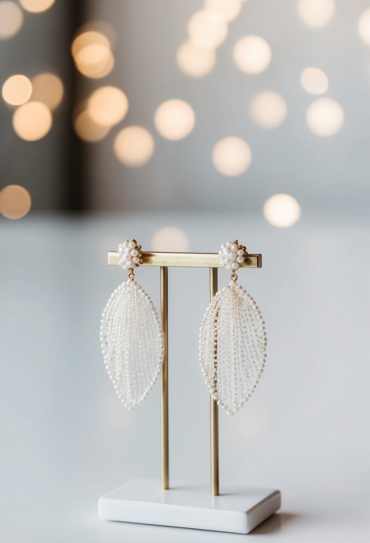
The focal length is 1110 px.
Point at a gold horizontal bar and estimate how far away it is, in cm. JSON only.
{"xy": [186, 259], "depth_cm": 45.9}
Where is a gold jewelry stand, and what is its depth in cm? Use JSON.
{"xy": [187, 494], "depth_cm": 46.2}
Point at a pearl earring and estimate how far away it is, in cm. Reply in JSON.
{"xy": [231, 337], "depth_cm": 45.5}
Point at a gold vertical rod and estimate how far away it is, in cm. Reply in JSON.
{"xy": [214, 407], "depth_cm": 46.3}
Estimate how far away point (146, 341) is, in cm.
46.8
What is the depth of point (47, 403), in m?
0.605
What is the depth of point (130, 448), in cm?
53.9
